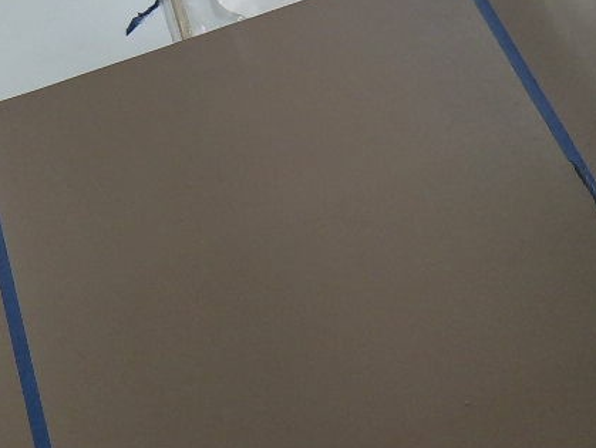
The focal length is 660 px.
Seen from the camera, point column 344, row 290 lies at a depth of 44.9 centimetres.
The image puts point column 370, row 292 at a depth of 44.9 centimetres.
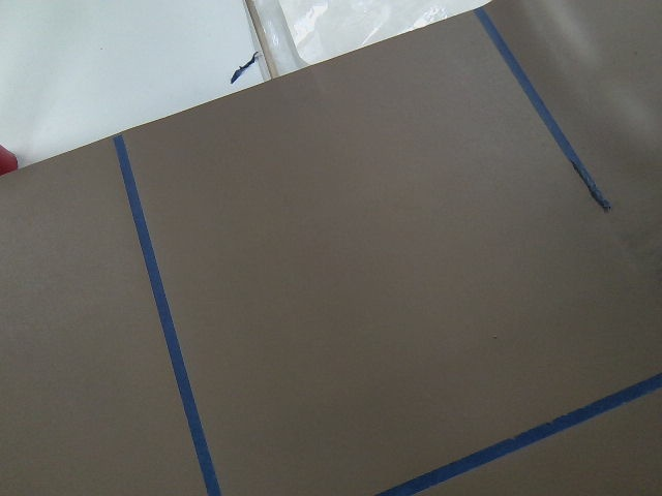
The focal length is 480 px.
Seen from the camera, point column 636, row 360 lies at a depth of 39.4 centimetres.
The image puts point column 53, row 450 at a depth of 39.8 centimetres.
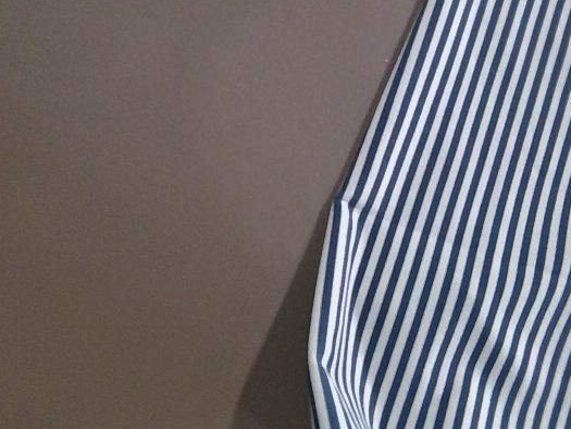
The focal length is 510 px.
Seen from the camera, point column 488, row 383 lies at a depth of 19.5 centimetres.
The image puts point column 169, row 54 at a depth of 20.6 centimetres.
